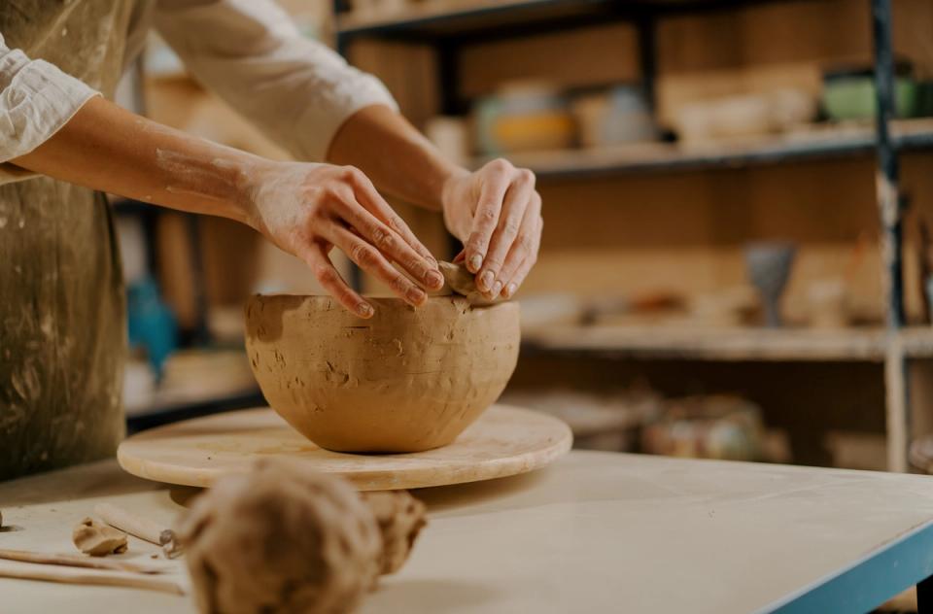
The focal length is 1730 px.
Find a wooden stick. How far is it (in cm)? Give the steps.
Location: (140, 528)
Edges: (95, 505), (182, 549)
Apparent size = √((182 − 95)² + (549 − 505)²) = 97 px
Physical size ≈ 6.7 cm
Distance = focal length × physical size / apparent size = 1730 × 6.7 / 97 = 119.5 cm
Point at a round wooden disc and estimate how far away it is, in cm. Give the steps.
Location: (365, 471)
Edges: (117, 452), (568, 448)
Apparent size = √((568 − 117)² + (452 − 448)²) = 451 px
Physical size ≈ 33.6 cm
Distance = focal length × physical size / apparent size = 1730 × 33.6 / 451 = 128.9 cm
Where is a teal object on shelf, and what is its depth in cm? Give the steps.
Location: (151, 323)
Edges: (139, 280), (160, 375)
Apparent size = √((160 − 139)² + (375 − 280)²) = 97 px
Physical size ≈ 15.4 cm
Distance = focal length × physical size / apparent size = 1730 × 15.4 / 97 = 274.7 cm
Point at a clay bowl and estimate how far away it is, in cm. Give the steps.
Location: (380, 368)
Edges: (250, 362), (514, 368)
Apparent size = √((514 − 250)² + (368 − 362)²) = 264 px
Physical size ≈ 19.3 cm
Distance = focal length × physical size / apparent size = 1730 × 19.3 / 264 = 126.5 cm
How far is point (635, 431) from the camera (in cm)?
246.9
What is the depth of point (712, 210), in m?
2.588
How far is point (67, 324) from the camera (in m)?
1.428
